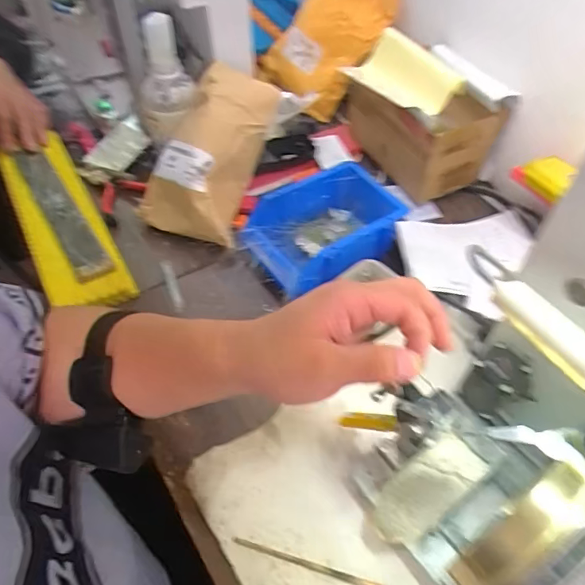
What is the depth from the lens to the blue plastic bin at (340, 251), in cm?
61.1
